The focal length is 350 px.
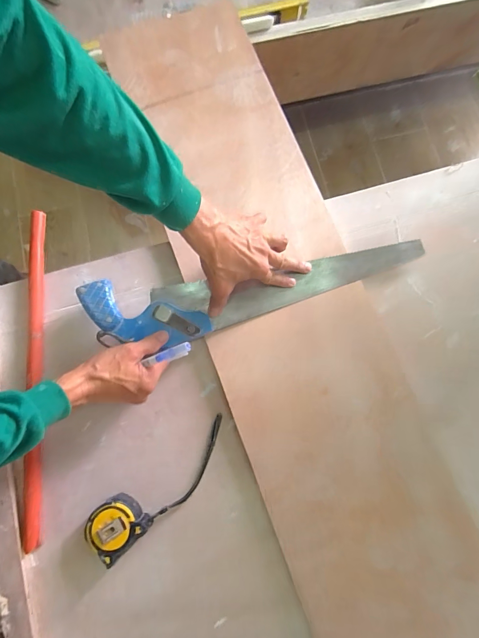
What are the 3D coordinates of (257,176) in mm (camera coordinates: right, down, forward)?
(28, -225, 550)

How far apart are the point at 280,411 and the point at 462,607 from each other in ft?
1.016

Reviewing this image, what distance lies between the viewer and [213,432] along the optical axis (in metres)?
0.484

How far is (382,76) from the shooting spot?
3.125 ft

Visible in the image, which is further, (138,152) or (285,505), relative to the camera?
(285,505)

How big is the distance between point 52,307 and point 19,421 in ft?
0.730

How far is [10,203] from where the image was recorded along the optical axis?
3.777ft

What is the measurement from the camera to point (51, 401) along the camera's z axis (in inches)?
14.50

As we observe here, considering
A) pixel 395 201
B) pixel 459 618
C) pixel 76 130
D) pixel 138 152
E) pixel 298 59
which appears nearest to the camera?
pixel 76 130

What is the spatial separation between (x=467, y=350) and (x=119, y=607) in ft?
1.924

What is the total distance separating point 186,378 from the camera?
0.495 m

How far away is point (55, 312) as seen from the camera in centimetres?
52.2

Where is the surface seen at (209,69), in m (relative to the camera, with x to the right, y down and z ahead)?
(-0.050, -0.421, 0.586)

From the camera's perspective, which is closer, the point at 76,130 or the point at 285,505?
the point at 76,130

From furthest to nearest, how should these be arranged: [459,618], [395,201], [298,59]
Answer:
1. [298,59]
2. [395,201]
3. [459,618]

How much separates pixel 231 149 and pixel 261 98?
108 millimetres

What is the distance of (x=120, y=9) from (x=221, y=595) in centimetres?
124.3

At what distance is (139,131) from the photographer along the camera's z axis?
306 mm

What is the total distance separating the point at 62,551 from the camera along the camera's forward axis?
0.456m

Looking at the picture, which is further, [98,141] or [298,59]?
[298,59]

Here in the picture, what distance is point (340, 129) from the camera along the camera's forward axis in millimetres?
1207

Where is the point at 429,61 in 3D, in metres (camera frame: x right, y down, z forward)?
(0.510, -0.692, 0.934)

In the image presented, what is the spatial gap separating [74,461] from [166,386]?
0.518 ft
